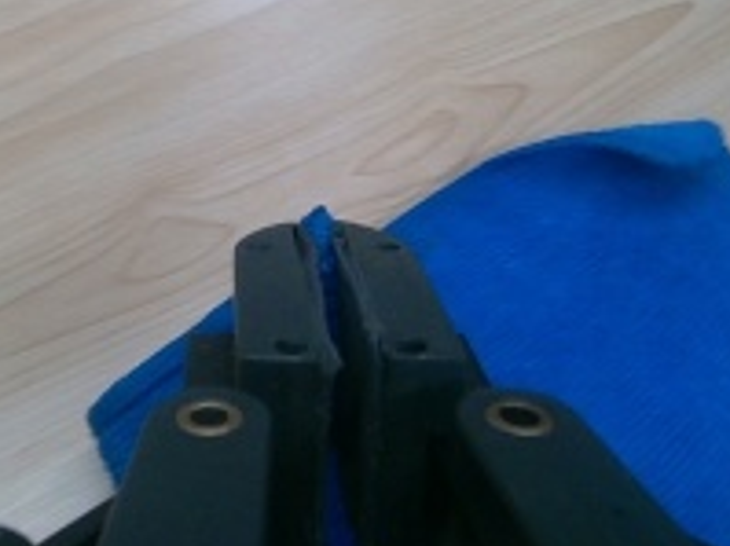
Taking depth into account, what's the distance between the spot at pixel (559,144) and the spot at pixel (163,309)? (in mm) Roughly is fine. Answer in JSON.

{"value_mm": 116}

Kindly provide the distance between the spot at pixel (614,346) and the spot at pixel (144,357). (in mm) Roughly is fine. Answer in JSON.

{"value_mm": 111}

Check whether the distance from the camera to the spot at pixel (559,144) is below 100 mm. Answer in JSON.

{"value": false}

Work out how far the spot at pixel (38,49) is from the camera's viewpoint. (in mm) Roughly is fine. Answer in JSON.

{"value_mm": 216}

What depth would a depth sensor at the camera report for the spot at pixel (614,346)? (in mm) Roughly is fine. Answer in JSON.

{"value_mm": 202}

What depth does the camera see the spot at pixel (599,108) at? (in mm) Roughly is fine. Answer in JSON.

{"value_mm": 243}

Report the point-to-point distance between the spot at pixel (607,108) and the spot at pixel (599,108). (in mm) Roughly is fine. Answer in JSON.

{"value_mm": 2}

